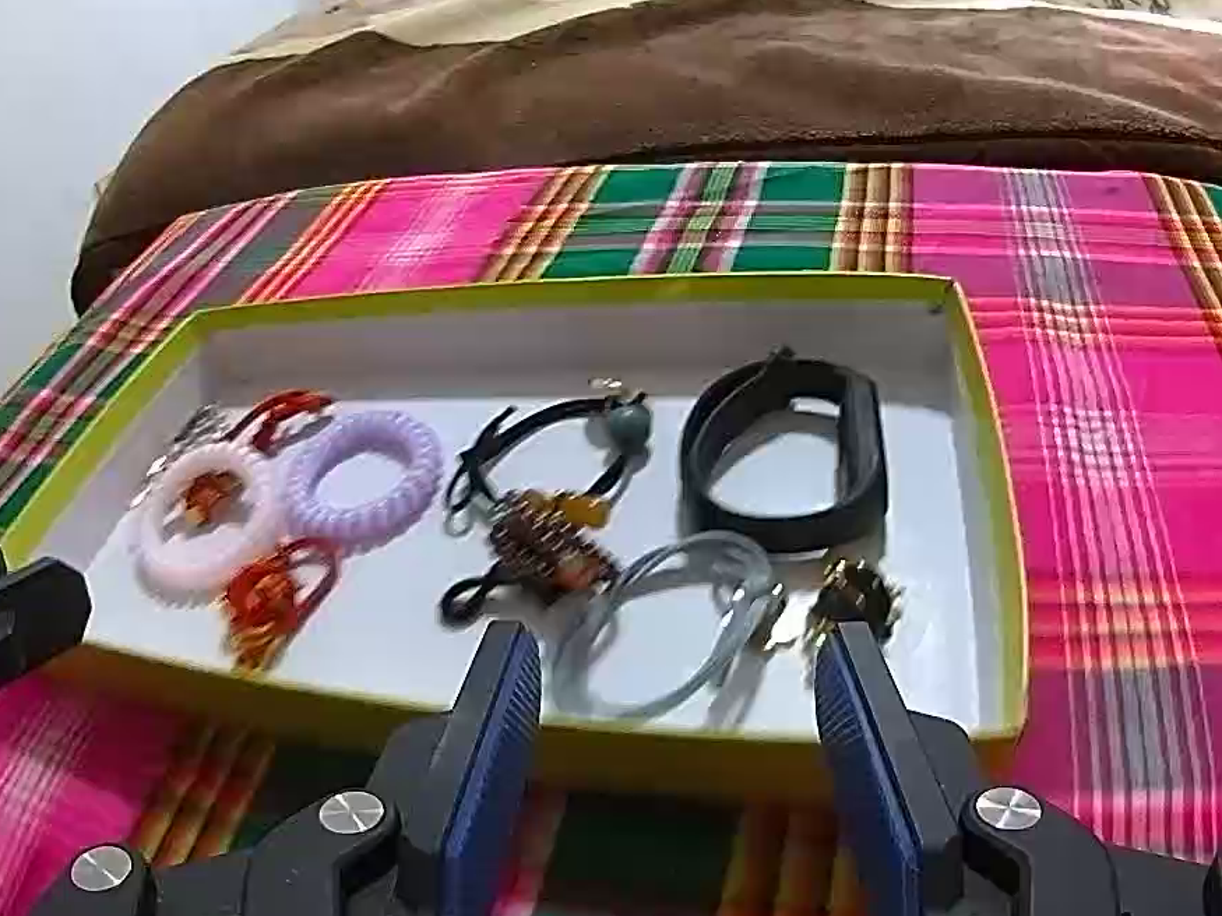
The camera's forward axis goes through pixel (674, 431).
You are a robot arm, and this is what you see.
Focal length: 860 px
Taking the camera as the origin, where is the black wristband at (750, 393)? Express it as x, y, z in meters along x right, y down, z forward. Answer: (0.023, -0.011, 0.243)
